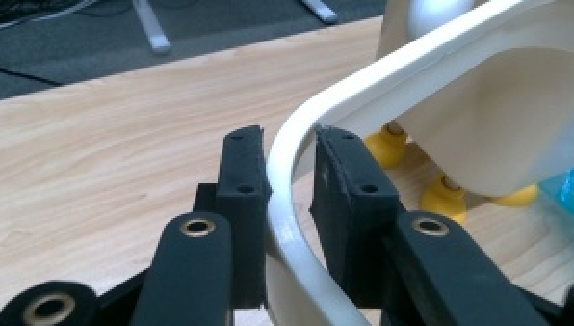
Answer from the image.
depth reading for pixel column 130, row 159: 36.8 cm.
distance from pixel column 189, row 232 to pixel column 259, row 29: 174.2 cm.
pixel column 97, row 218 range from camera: 32.4 cm.
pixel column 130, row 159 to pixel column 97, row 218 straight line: 6.6 cm.
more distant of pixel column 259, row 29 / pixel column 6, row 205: Pixel column 259, row 29.
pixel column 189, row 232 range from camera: 6.9 cm.
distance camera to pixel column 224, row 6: 182.5 cm.
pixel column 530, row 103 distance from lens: 23.3 cm.
